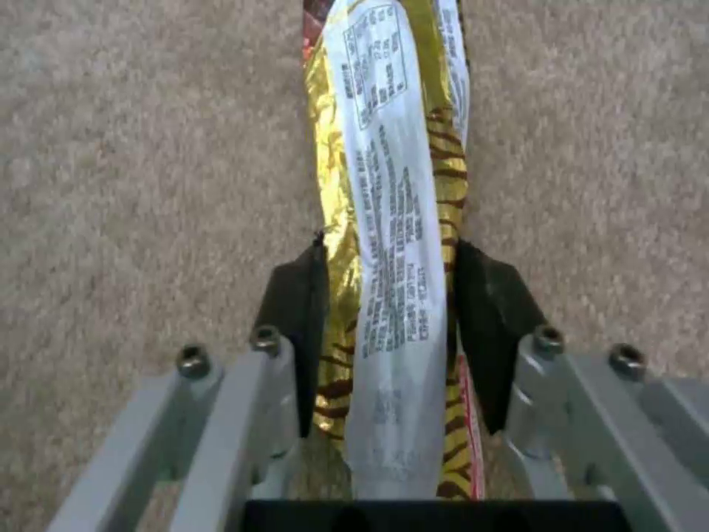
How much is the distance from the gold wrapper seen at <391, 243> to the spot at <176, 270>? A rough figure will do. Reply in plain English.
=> Roughly 8 centimetres.
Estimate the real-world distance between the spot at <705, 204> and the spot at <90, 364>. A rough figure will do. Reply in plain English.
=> approx 22 centimetres
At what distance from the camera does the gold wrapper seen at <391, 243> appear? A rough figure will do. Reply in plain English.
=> Approximately 12 centimetres.
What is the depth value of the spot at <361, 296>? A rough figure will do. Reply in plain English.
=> It's about 12 centimetres away.
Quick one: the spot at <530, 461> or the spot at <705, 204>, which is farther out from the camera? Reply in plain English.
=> The spot at <705, 204>.
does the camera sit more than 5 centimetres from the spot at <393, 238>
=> yes
